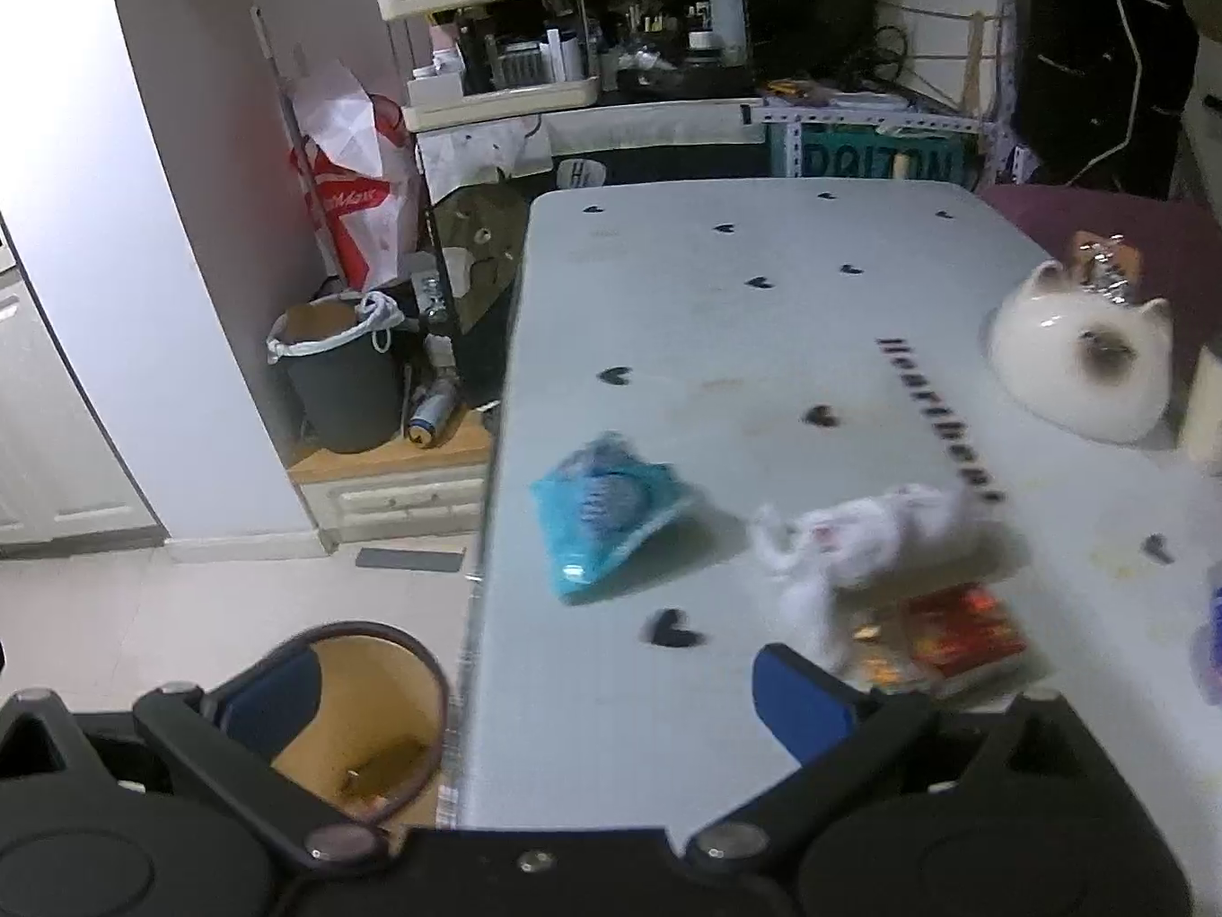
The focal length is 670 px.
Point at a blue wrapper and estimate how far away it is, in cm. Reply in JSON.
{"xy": [605, 518], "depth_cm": 38.0}
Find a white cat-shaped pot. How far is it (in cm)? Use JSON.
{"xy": [1081, 361], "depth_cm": 38.6}
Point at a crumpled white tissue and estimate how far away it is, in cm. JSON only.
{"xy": [861, 545], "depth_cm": 32.9}
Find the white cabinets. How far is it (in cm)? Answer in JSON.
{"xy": [4, 419], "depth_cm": 127.5}
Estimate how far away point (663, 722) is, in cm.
31.9
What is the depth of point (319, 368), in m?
1.220
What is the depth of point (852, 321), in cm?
57.3
